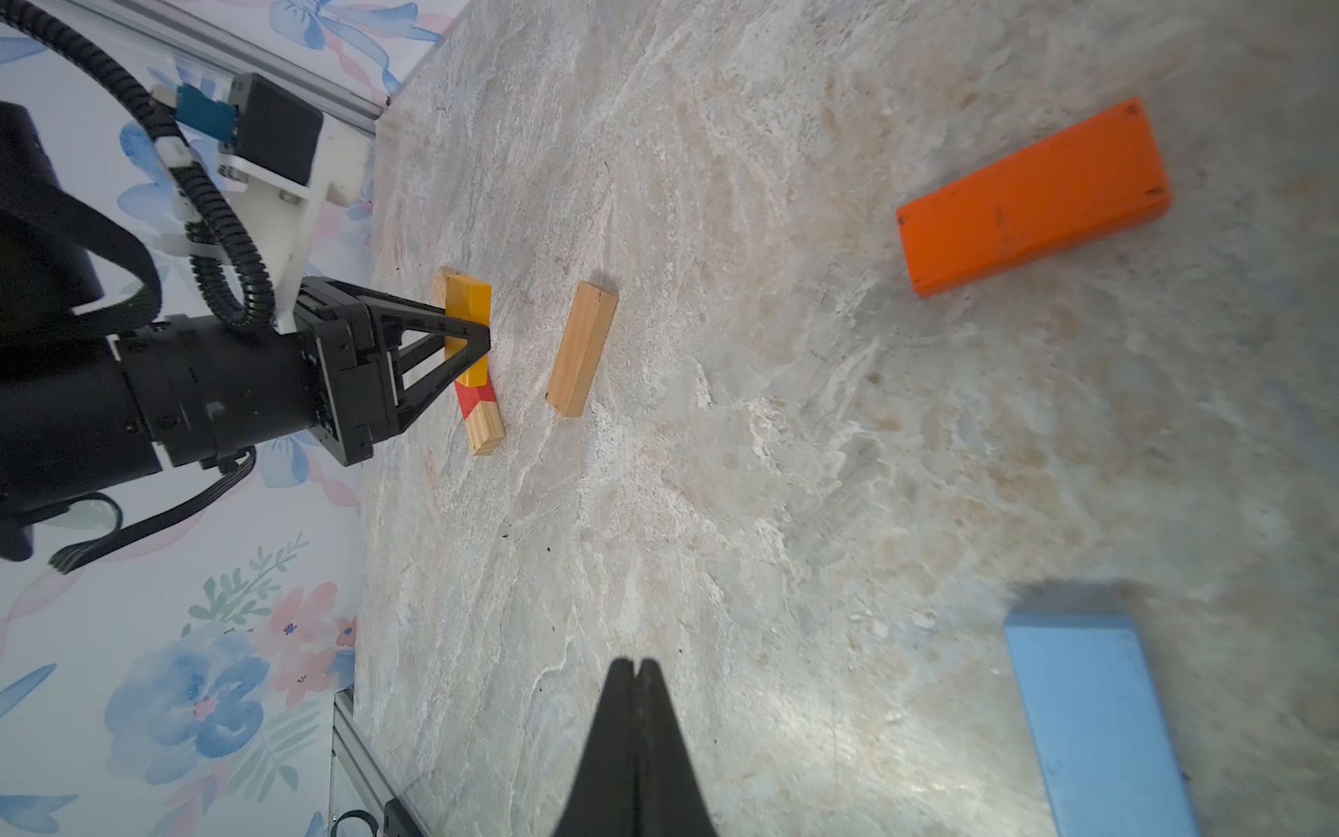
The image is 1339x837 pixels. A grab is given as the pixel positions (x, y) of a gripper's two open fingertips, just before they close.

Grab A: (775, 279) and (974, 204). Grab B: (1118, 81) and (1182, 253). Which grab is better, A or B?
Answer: B

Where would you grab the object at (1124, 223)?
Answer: [[995, 143], [1038, 299]]

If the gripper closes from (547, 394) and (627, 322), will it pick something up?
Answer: No

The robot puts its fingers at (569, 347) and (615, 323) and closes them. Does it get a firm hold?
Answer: No

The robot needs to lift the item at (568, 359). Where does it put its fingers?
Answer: [[561, 317], [625, 360]]

